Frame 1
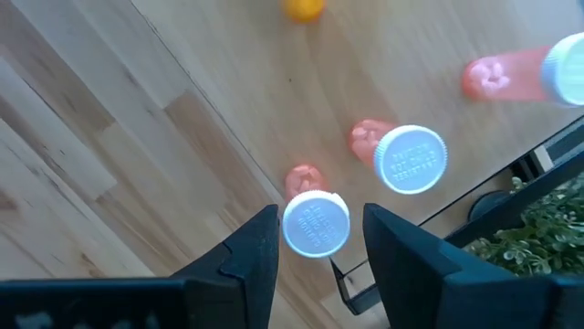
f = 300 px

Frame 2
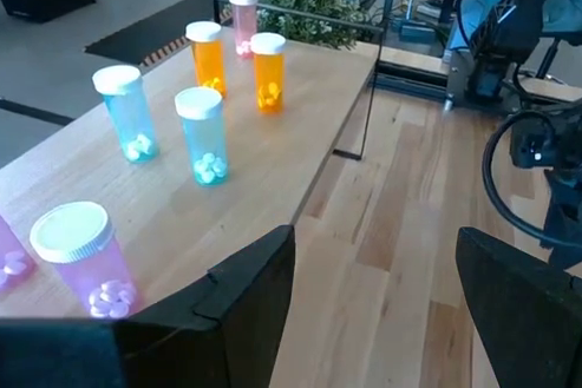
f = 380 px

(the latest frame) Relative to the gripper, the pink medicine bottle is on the left.
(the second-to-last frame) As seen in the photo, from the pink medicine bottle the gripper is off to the left.
